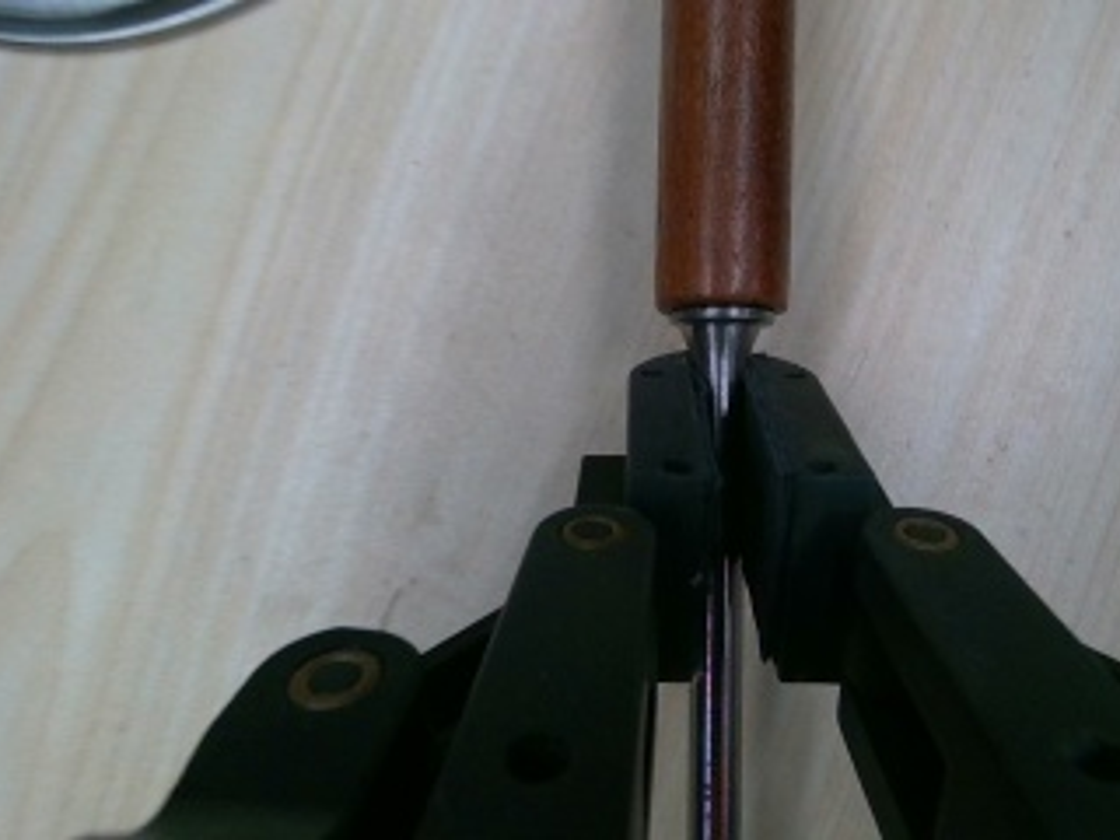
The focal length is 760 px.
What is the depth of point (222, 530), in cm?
12.5
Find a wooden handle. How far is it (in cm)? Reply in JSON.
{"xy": [729, 36], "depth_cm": 9.1}
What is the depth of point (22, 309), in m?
0.130
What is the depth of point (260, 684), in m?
0.059
